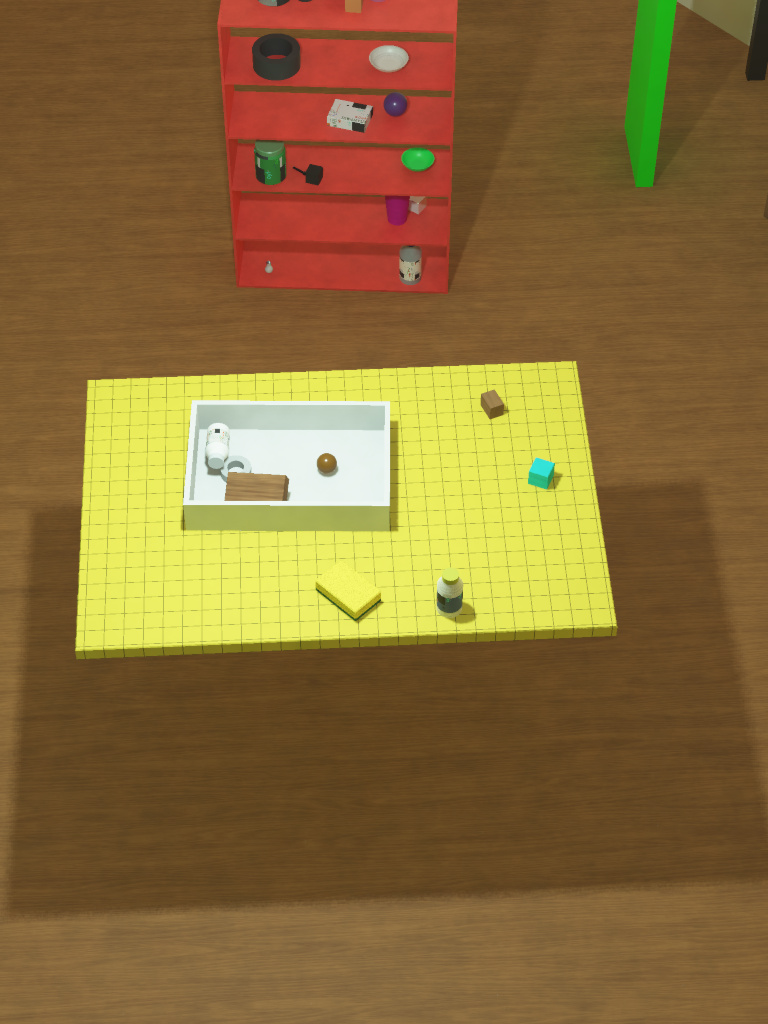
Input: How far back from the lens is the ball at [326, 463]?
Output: Around 4.04m.
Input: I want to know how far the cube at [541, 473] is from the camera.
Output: Around 4.03m.
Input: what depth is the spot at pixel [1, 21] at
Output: Around 6.03m.
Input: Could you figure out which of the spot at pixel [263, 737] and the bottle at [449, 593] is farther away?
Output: The spot at pixel [263, 737].
